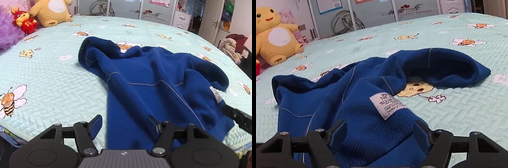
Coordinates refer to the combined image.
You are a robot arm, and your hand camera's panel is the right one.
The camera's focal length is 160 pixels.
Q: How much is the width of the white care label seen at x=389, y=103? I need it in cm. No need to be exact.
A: approximately 3 centimetres
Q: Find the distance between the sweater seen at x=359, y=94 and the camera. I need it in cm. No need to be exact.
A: approximately 24 centimetres
